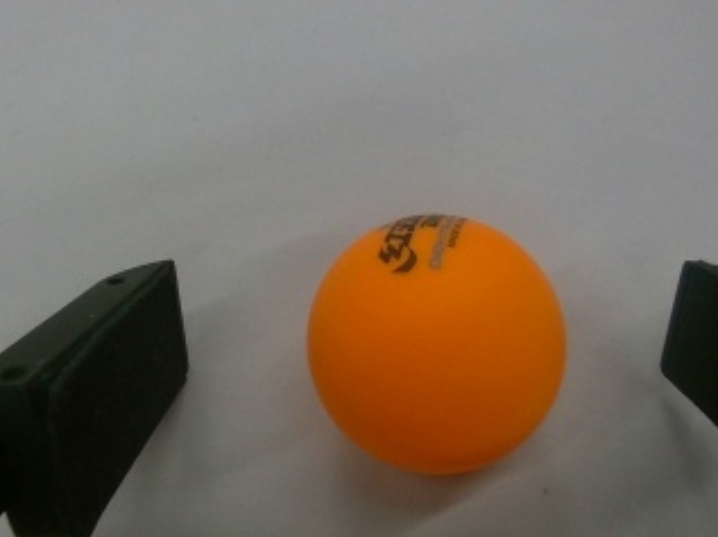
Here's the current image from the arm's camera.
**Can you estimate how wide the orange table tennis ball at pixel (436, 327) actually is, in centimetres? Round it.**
4

